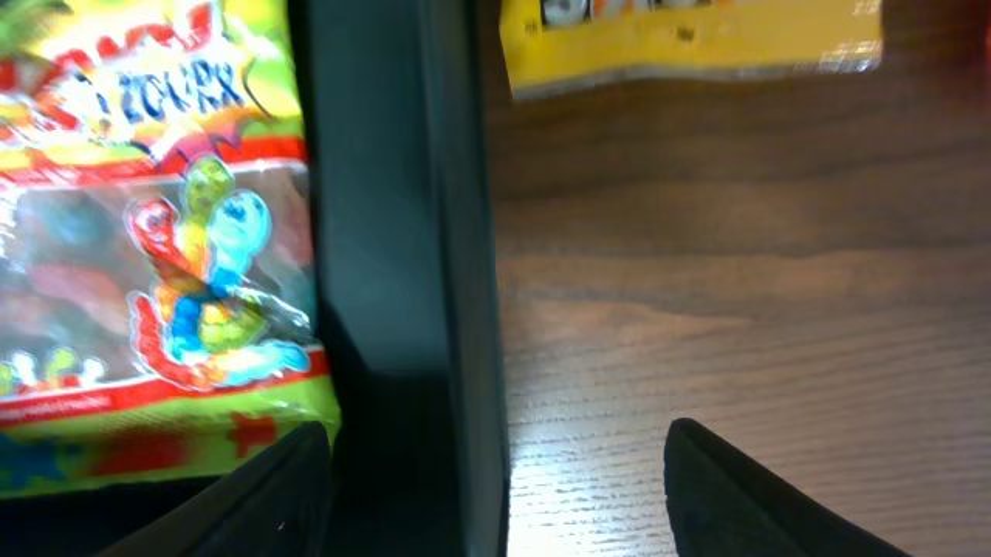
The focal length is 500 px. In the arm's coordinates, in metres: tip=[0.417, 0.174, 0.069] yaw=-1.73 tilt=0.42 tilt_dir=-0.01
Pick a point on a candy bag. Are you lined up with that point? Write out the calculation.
Candy bag: pixel (579, 44)
Where the gripper would land: (505, 378)
Gap right in the picture ≈ 0.021 m
Gap up in the picture ≈ 0.101 m
Picture right, in the arm's axes = (cos(yaw), sin(yaw)) = (cos(-1.73), sin(-1.73)) = (-0.159, -0.987)
Picture up, in the arm's axes = (-sin(yaw), cos(yaw)) = (0.987, -0.159)
Move = gap right * picture right + gap up * picture up = 0.021 * (-0.159, -0.987) + 0.101 * (0.987, -0.159) = (0.096, -0.037) m
New position = tip + move = (0.417, 0.174) + (0.096, -0.037) = (0.513, 0.137) m
Length of the move = sqrt(0.096^2 + (-0.037)^2) = 0.103 m
Lined up (within 0.02 m)? 0.103 >= 0.02, so no
